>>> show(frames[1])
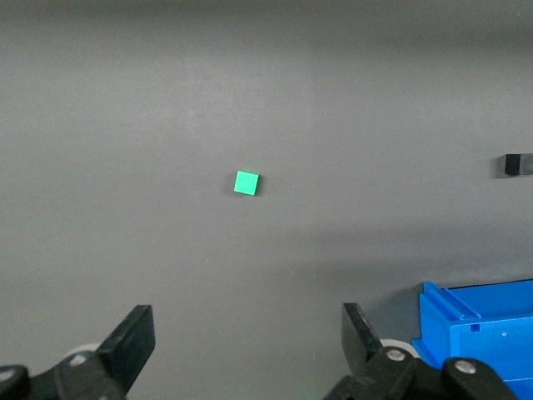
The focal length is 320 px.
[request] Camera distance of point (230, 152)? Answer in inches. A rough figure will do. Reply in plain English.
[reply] From the viewpoint of this photo, point (230, 152) is 22in away.
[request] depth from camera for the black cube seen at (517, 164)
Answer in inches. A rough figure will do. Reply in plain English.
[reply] The black cube seen at (517, 164) sits 21in from the camera.
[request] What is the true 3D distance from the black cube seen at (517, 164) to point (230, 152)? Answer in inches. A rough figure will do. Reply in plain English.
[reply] The distance from the black cube seen at (517, 164) to point (230, 152) is 19in.
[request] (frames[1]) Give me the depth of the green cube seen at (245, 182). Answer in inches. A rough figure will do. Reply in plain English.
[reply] Seen from the camera, the green cube seen at (245, 182) lies at a depth of 22in.
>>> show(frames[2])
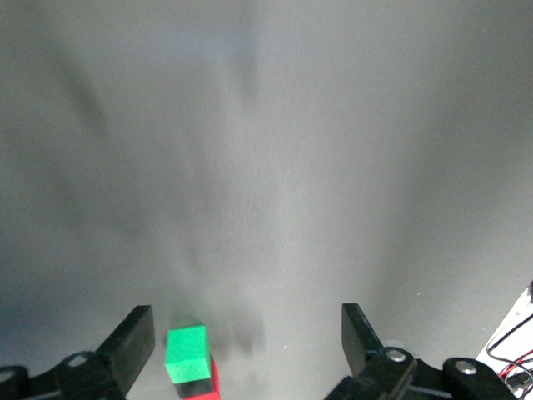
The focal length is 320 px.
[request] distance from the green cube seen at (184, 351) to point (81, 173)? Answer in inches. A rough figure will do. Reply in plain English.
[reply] In the real scene, the green cube seen at (184, 351) and point (81, 173) are separated by 7in, point to point.
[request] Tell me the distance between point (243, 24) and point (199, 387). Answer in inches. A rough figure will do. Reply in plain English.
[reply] The estimated distance from point (199, 387) to point (243, 24) is 12in.
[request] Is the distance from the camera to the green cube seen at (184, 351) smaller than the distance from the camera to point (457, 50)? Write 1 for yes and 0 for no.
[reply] 0
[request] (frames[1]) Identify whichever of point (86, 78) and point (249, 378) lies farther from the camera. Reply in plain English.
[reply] Seen from the camera, of point (86, 78) and point (249, 378) the further one is point (249, 378).
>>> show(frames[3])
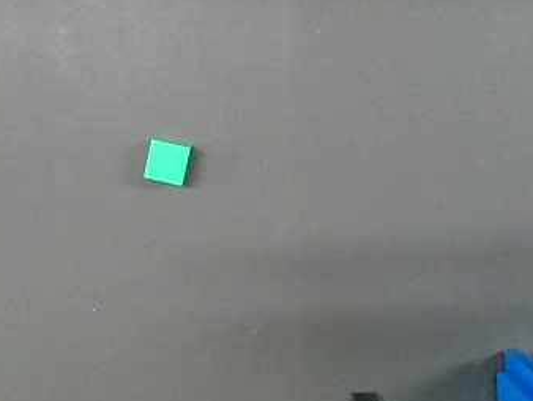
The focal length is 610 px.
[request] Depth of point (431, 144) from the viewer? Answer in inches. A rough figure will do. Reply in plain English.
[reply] The depth of point (431, 144) is 23in.
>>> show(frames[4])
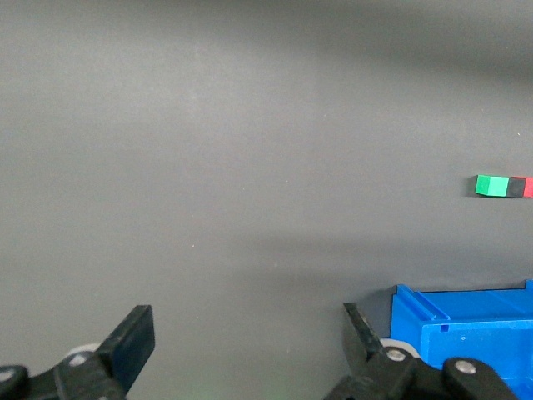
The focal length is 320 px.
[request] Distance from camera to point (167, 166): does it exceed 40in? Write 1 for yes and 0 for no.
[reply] 0
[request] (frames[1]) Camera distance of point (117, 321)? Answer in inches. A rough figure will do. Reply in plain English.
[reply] Point (117, 321) appears at a camera distance of 25in.
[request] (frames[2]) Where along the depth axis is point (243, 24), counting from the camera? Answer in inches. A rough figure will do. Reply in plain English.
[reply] The z-distance from the camera to point (243, 24) is 7in.
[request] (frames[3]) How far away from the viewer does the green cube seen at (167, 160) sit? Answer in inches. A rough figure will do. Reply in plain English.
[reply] The scene depth at the green cube seen at (167, 160) is 21in.
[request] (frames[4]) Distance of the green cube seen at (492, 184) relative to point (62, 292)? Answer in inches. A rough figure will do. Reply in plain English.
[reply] Going straight from point (62, 292) to the green cube seen at (492, 184) covers 32in.
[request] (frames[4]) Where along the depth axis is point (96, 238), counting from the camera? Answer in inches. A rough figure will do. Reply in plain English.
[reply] The scene depth at point (96, 238) is 23in.
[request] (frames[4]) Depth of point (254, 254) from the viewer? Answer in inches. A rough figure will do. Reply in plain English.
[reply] Point (254, 254) is at a depth of 24in.
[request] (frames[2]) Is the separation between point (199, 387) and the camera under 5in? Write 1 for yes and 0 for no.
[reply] 0
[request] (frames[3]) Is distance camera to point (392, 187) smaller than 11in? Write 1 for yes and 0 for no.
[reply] 0
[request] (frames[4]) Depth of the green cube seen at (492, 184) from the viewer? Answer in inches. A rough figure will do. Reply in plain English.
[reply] The camera is separated from the green cube seen at (492, 184) by 23in.
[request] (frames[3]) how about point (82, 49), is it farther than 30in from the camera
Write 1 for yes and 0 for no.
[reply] 0
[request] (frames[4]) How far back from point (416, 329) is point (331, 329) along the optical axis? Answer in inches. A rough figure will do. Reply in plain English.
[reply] Relative to the camera, point (331, 329) is deeper than point (416, 329) by 4in.
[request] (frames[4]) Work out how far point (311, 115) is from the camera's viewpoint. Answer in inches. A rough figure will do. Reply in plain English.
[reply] Point (311, 115) appears at a camera distance of 23in.
